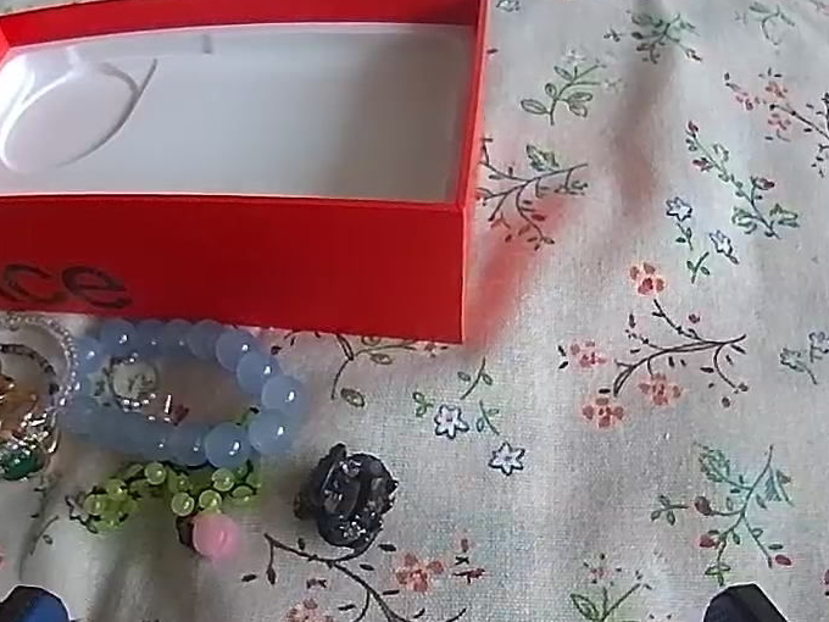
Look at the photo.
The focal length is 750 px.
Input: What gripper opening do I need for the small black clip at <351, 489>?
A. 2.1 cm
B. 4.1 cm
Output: A
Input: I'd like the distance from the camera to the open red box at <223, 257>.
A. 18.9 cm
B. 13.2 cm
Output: A
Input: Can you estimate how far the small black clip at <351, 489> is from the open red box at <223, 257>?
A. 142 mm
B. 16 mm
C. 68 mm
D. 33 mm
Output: C
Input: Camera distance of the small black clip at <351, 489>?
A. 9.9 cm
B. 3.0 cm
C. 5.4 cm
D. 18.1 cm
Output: D
